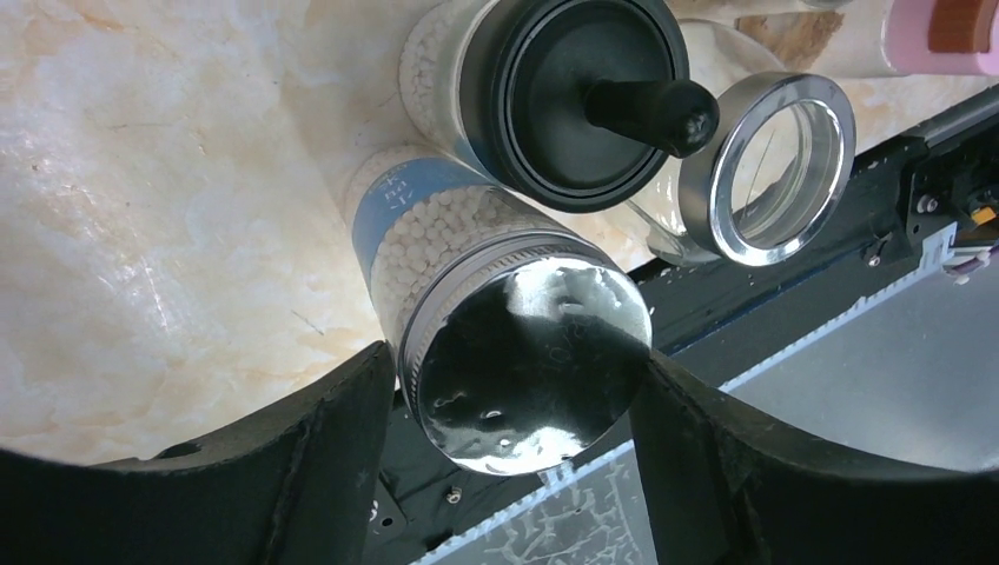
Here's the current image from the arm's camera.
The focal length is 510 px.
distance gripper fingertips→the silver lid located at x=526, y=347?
about 1.5 in
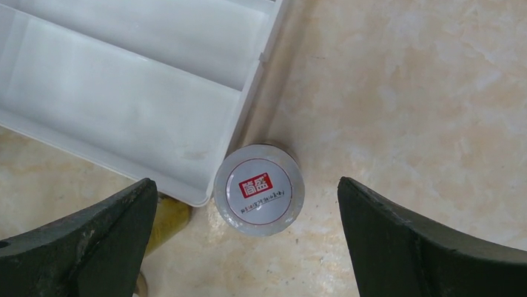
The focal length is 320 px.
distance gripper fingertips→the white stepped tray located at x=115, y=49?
about 9.6 in
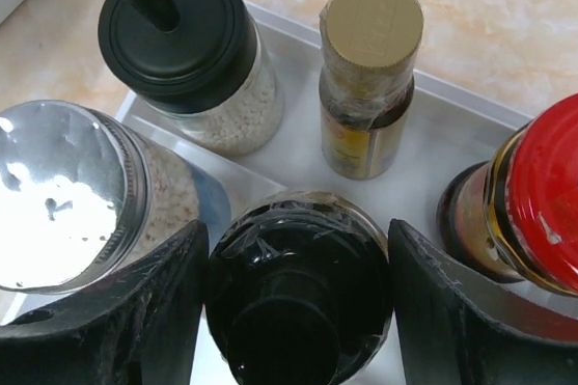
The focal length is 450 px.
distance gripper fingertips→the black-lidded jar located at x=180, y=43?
about 3.5 in
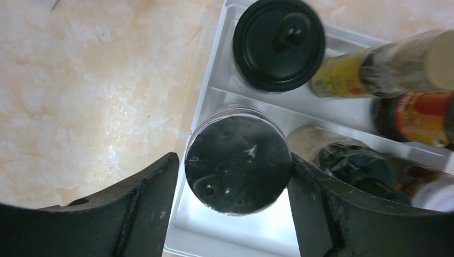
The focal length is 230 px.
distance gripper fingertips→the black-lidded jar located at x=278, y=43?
about 2.9 in
